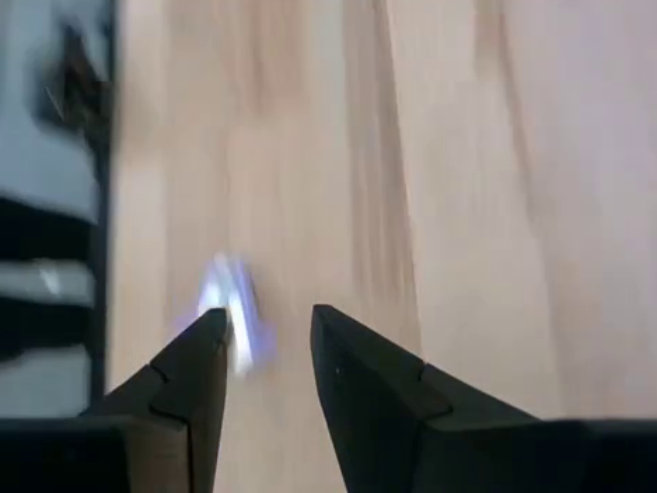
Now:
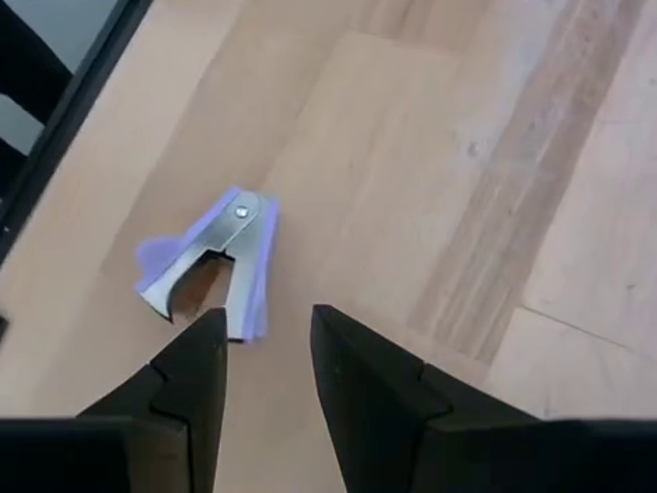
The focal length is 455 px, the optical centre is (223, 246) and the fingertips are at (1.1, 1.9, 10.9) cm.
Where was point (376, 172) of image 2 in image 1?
[290, 210]
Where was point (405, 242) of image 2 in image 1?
[328, 247]
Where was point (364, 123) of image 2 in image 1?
[269, 182]
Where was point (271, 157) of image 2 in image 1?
[226, 230]
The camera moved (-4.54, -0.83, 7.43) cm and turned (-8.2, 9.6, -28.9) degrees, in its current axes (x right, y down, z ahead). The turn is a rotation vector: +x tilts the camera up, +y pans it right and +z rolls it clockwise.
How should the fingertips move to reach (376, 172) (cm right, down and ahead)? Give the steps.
Same point in image 1: (290, 210)
Lens distortion: small
Corrected for the turn = (290, 210) rotated by (8.2, -9.6, 28.9) degrees = (242, 165)
Parallax in x = 242 - 376 = -134 px
Pixels from centre = 242 - 223 = 19 px
Depth = (focal length * move right - pixels from centre * move ahead) / parallax = (455 * (-4.54) - 19 * 7.43) / (-134) = (-2065.7 - 141.17) / (-134) = -2206.87 / (-134) = 16.5 cm
Right of the camera = (x - centre x) * depth / focal length = (376 - 223) * 16.5 / 455 = 5.5 cm
Down from the camera = (y - centre y) * depth / focal length = (172 - 246) * 16.5 / 455 = -2.7 cm
From the fingertips = (right, down, depth) - fingertips = (5.5, -2.7, 16.5) - (1.1, 1.9, 10.9) = (4.4, -4.6, 5.6) cm
If I closed now, would that point be between the fingertips? no
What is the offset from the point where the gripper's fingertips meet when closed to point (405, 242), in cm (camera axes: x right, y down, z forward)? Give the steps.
Same point in image 1: (328, 247)
Lens distortion: small
Corrected for the turn = (328, 247) rotated by (8.2, -9.6, 28.9) degrees = (256, 216)
Parallax in x = 256 - 405 = -149 px
Pixels from centre = 256 - 223 = 33 px
Depth = (focal length * move right - pixels from centre * move ahead) / parallax = (455 * (-4.54) - 33 * 7.43) / (-149) = (-2065.7 - 245.19) / (-149) = -2310.89 / (-149) = 15.5 cm
Right of the camera = (x - centre x) * depth / focal length = (405 - 223) * 15.5 / 455 = 6.2 cm
Down from the camera = (y - centre y) * depth / focal length = (242 - 246) * 15.5 / 455 = -0.1 cm
From the fingertips = (right, down, depth) - fingertips = (6.2, -0.1, 15.5) - (1.1, 1.9, 10.9) = (5.1, -2.0, 4.6) cm
If I closed now, would that point be between the fingertips? no
